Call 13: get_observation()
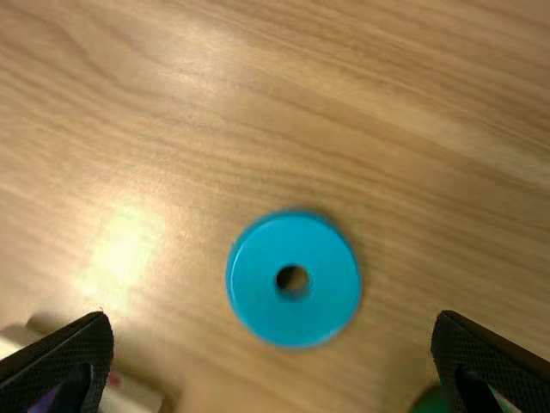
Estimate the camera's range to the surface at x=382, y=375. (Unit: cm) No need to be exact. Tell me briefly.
It's 16 cm away.

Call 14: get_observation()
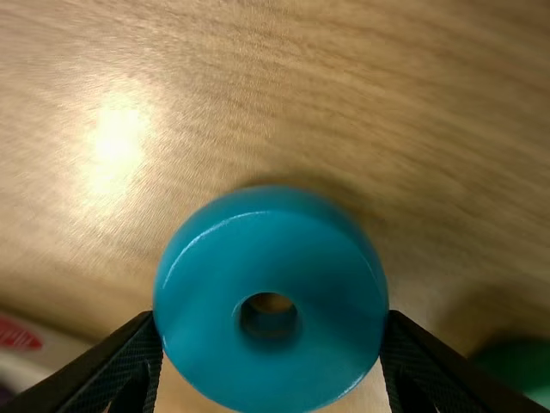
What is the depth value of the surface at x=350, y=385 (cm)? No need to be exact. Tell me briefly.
I'd estimate 9 cm.

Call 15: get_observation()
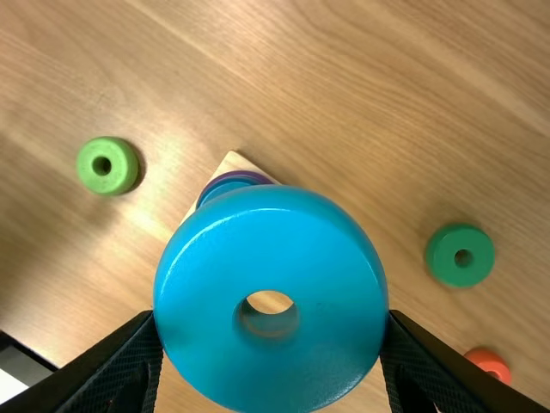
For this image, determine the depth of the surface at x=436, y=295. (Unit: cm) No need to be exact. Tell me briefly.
Somewhere near 32 cm.

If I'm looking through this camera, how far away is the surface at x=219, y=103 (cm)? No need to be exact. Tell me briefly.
Roughly 30 cm.

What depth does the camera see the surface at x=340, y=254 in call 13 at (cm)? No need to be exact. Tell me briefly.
About 14 cm from the camera.

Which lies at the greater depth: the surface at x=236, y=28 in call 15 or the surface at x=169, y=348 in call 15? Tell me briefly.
The surface at x=236, y=28 in call 15 is the more distant one.

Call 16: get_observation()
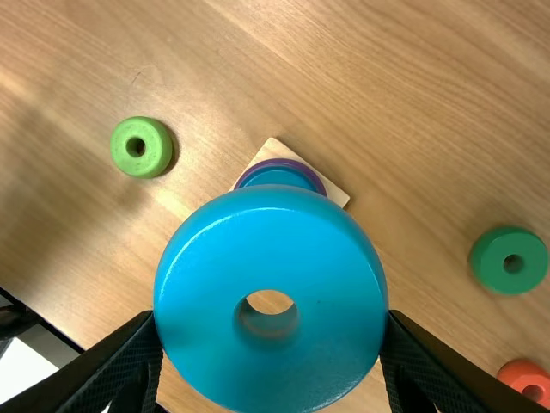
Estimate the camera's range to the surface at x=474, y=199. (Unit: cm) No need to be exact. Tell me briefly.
Maybe 28 cm.

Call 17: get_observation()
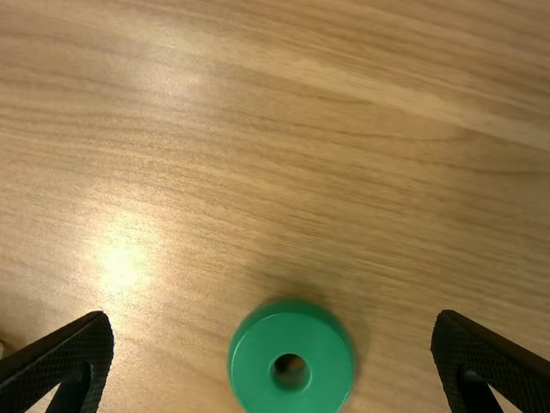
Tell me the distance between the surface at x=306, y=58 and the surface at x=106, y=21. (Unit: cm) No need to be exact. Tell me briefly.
Approximately 11 cm.

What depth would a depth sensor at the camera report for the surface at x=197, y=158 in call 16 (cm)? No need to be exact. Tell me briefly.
Approximately 30 cm.

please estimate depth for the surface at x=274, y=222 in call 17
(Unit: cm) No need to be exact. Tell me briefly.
Roughly 17 cm from the viewpoint.

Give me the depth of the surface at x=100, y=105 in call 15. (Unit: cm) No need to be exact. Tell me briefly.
It's 31 cm away.

